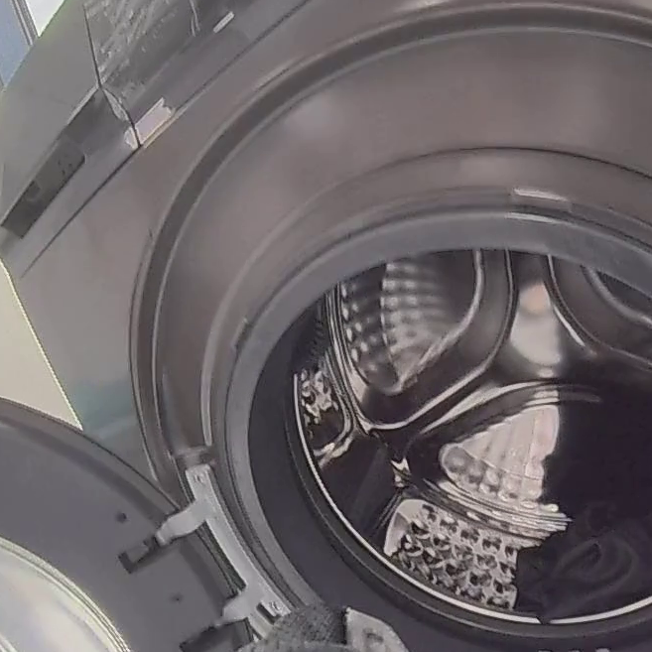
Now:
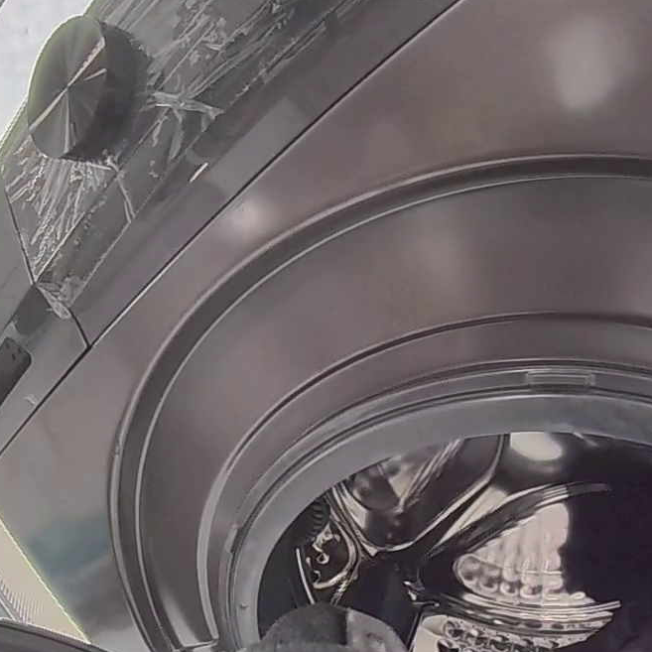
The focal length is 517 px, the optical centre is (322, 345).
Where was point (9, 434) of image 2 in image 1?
[53, 232]
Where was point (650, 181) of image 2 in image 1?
[644, 41]
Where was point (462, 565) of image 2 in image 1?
[448, 454]
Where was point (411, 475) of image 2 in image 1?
[412, 355]
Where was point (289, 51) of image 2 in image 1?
out of view
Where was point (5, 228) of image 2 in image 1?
[77, 43]
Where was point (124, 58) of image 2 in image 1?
out of view
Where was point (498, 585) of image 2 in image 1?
[479, 482]
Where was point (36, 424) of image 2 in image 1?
[78, 224]
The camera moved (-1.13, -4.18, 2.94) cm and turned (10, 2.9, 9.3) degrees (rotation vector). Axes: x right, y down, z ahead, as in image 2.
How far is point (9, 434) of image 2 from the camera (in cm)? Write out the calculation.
In image 1: (53, 232)
Lens distortion: too large to triangulate
Estimated depth ≈ 28.7 cm
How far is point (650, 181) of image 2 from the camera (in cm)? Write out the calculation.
In image 1: (644, 41)
Lens distortion: too large to triangulate
Estimated depth ≈ 12.8 cm
